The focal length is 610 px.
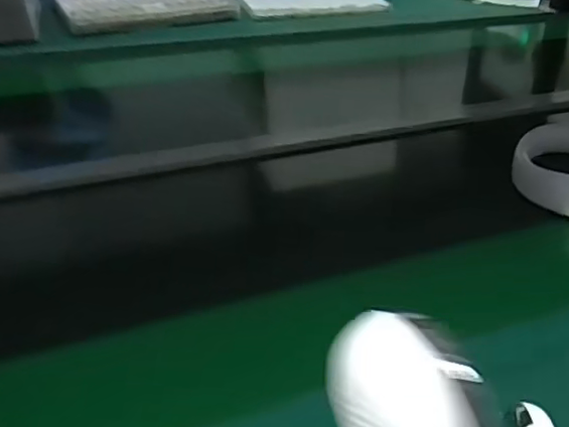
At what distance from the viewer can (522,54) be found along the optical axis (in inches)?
105.77

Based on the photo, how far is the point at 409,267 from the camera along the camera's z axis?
68.0 centimetres

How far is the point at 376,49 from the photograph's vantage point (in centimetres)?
168.8

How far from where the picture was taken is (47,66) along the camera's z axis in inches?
49.56

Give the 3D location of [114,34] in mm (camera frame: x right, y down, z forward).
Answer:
(-319, -347, 1277)

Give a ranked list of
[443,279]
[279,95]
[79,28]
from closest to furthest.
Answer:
1. [443,279]
2. [79,28]
3. [279,95]

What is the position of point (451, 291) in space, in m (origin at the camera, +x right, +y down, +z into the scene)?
(0.188, 0.087, 0.657)

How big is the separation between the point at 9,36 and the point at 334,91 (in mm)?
833

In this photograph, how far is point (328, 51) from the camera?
1.670 meters

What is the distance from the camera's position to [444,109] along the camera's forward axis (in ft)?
6.002

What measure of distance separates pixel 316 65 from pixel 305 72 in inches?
1.36

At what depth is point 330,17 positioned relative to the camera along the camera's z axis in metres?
1.372

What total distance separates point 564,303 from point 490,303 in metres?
0.079

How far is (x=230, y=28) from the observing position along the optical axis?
1.340 meters

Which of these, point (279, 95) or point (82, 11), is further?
point (279, 95)

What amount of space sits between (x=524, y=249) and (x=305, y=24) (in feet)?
2.773

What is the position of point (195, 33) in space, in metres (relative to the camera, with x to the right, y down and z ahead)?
(-0.174, -0.374, 1.335)

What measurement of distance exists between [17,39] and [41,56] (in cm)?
5.5

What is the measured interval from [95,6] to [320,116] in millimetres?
678

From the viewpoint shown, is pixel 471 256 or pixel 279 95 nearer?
pixel 471 256

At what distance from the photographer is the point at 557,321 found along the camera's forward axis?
0.605 metres

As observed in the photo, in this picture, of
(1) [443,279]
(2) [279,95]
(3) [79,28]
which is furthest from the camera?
(2) [279,95]

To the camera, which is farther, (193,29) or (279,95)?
(279,95)
